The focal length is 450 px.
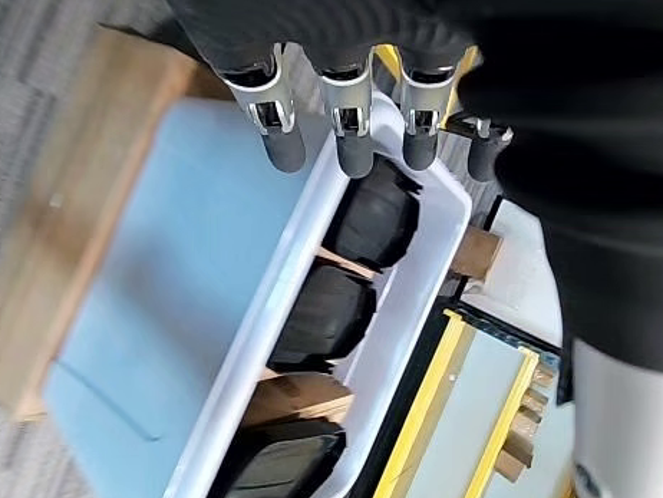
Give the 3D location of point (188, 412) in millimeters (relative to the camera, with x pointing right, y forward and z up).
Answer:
(-106, 346, -123)

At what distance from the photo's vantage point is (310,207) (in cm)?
31.2

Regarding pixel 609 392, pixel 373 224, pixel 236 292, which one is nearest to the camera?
pixel 609 392

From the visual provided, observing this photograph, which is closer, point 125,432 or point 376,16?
point 376,16

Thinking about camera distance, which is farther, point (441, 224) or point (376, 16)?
point (441, 224)

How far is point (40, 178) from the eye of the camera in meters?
0.510

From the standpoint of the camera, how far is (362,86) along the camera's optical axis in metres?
0.151

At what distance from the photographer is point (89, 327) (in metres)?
0.439

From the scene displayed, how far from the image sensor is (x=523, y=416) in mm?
1300

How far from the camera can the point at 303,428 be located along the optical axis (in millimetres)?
449

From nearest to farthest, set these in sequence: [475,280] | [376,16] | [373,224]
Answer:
[376,16] → [373,224] → [475,280]

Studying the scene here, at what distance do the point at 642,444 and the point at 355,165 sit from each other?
0.495 ft

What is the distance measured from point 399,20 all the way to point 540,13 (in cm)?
4.1

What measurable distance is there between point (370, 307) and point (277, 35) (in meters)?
0.465

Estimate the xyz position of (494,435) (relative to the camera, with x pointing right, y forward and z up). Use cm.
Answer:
(49.6, 130.8, -56.9)

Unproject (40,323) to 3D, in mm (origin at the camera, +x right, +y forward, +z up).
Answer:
(-275, 460, -72)

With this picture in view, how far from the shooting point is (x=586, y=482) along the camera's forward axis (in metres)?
0.071

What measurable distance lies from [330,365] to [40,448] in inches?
16.96

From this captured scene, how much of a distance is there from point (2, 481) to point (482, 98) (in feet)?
2.614

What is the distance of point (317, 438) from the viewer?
0.456m

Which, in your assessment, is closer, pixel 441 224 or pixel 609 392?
pixel 609 392

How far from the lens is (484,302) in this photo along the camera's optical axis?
1.421m

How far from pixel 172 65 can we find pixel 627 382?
0.470m
